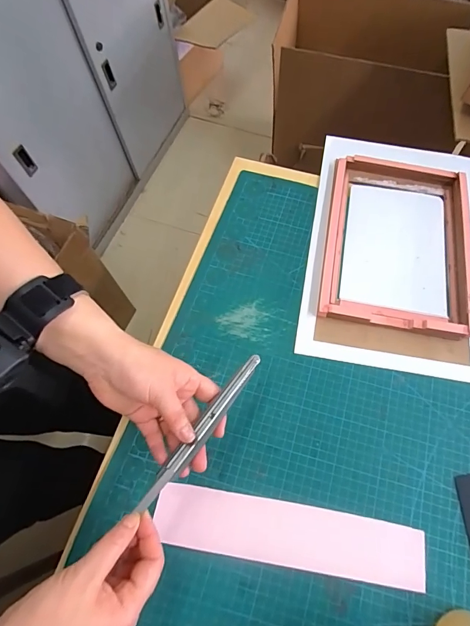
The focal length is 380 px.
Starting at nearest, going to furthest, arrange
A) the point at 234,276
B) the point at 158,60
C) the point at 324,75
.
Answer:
the point at 234,276 < the point at 324,75 < the point at 158,60

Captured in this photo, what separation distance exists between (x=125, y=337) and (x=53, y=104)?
105.6 cm

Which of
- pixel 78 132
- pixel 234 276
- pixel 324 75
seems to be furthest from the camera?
pixel 78 132

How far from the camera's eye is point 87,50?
1088mm

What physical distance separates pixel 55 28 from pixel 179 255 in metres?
0.80

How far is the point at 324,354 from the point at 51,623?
0.34m

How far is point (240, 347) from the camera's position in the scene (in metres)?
0.48

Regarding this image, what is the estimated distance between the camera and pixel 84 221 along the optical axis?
98.4 cm

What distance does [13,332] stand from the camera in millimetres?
326

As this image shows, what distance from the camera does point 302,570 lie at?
0.38 meters

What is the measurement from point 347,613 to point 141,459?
0.26 metres

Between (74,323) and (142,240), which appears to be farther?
(142,240)

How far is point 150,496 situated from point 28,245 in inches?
9.40

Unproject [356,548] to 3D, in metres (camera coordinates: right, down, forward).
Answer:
(0.126, 0.236, 0.381)

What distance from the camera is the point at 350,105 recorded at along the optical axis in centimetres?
106.4

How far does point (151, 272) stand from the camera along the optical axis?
1.60 m

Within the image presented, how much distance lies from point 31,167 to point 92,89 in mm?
322

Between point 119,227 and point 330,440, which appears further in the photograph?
point 119,227

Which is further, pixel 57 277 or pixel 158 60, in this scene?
pixel 158 60

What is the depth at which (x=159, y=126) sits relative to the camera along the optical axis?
5.377 ft

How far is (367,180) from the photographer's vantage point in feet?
1.90

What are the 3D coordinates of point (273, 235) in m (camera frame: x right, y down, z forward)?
(0.060, -0.117, 0.548)

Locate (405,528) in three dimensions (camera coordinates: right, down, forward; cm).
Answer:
(18.1, 22.5, 38.6)
